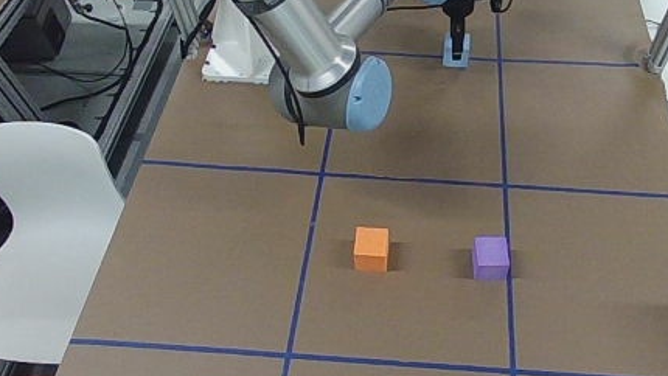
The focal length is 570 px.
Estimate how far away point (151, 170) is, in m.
1.251
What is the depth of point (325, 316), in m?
1.061
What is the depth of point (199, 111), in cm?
135.3
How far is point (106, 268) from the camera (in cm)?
111.6
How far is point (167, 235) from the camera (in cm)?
115.7
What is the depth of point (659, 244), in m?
1.150
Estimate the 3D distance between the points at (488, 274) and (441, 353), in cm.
17.8
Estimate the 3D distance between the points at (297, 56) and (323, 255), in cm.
44.8
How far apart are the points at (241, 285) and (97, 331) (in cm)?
26.5
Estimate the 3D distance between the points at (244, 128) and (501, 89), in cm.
61.8
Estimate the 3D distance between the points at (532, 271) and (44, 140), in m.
1.221
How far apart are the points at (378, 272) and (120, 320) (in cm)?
48.2
